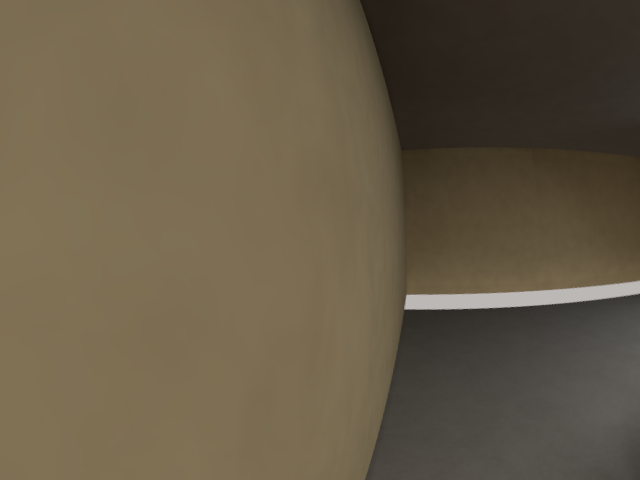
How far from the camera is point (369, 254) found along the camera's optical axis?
4.383 ft

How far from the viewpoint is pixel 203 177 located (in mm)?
293

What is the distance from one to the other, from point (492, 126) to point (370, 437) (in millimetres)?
5762

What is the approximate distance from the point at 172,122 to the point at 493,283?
7.649m

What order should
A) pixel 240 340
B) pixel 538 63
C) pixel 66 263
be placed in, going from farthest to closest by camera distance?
1. pixel 538 63
2. pixel 240 340
3. pixel 66 263

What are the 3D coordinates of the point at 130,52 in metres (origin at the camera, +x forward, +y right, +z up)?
(0.175, -0.177, 0.175)

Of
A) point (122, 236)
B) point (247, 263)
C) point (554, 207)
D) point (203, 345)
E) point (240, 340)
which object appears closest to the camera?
point (122, 236)

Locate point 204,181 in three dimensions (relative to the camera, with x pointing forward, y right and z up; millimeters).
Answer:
(295, -132, 67)

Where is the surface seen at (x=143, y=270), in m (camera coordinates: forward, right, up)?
(0.214, -0.158, -0.027)

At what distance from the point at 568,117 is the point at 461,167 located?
3.163 meters

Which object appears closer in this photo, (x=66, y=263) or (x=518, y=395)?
(x=66, y=263)

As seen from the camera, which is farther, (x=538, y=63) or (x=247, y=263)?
(x=538, y=63)

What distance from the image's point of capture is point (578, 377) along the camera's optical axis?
76.26 inches

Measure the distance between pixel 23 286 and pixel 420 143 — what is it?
704.1 cm

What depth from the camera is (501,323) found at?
4.123 metres

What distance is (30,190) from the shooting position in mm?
113

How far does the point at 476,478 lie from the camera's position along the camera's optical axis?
122.7 centimetres

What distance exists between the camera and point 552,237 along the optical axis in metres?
5.551

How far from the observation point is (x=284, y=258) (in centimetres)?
48.5

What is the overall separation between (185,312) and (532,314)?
6031mm

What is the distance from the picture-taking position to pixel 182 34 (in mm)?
232

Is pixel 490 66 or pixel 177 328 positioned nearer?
pixel 177 328

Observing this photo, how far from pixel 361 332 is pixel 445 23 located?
288.5cm
